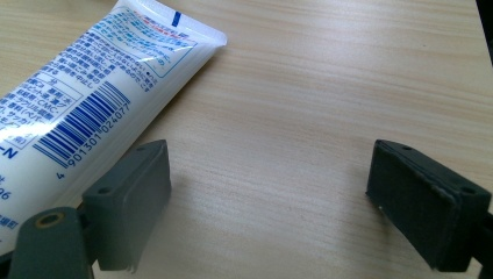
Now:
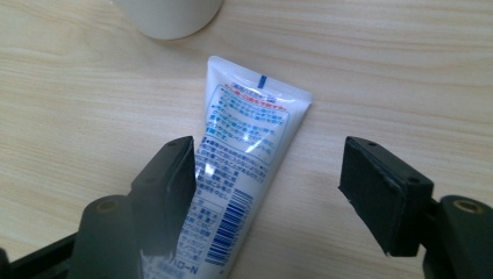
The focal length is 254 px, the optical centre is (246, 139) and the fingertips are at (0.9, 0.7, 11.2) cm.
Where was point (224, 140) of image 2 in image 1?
[109, 38]
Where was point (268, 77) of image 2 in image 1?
[182, 14]
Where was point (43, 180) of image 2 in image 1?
out of view
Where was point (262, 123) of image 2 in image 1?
[163, 43]
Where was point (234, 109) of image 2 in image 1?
[135, 28]
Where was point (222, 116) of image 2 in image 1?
[116, 23]
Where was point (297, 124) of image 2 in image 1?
[205, 59]
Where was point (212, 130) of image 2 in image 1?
[97, 26]
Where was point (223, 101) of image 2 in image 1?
[124, 16]
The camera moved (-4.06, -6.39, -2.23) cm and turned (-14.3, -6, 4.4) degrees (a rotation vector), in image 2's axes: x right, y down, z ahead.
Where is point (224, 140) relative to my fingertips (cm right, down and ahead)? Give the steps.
Same point in image 1: (109, 38)
Lens distortion: small
Corrected for the turn = (109, 38) rotated by (14.3, 6, -4.4) degrees = (116, -25)
Shift in y = -25 − 140 = -165 px
Pixels from centre = -25 − 139 = -164 px
Depth = (focal length × move down − pixels from centre × move ahead) ÷ shift = (254 × (-6.39) − (-164) × (-2.23)) ÷ (-165) = (-1623.06 − 365.72) ÷ (-165) = -1988.78 ÷ (-165) = 12.1 cm
Right of the camera = (x − centre x) × depth ÷ focal length = (224 − 246) × 12.1 ÷ 254 = -1.0 cm
Down from the camera = (y − centre y) × depth ÷ focal length = (140 − 139) × 12.1 ÷ 254 = 0.0 cm
Offset = (right, down, depth) − fingertips = (-1.0, 0.0, 12.1) − (0.9, 0.7, 11.2) = (-1.9, -0.7, 0.9) cm
Would the fingertips close on that exact spot? maybe
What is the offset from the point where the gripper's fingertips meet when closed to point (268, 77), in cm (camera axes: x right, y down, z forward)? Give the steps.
Same point in image 1: (182, 14)
Lens distortion: small
Corrected for the turn = (182, 14) rotated by (14.3, 6, -4.4) degrees = (188, -68)
Shift in y = -68 − 77 = -145 px
Pixels from centre = -68 − 139 = -207 px
Depth = (focal length × move down − pixels from centre × move ahead) ÷ shift = (254 × (-6.39) − (-207) × (-2.23)) ÷ (-145) = (-1623.06 − 461.61) ÷ (-145) = -2084.67 ÷ (-145) = 14.4 cm
Right of the camera = (x − centre x) × depth ÷ focal length = (268 − 246) × 14.4 ÷ 254 = 1.2 cm
Down from the camera = (y − centre y) × depth ÷ focal length = (77 − 139) × 14.4 ÷ 254 = -3.5 cm
Offset = (right, down, depth) − fingertips = (1.2, -3.5, 14.4) − (0.9, 0.7, 11.2) = (0.3, -4.2, 3.2) cm
Would the fingertips close on that exact spot? no
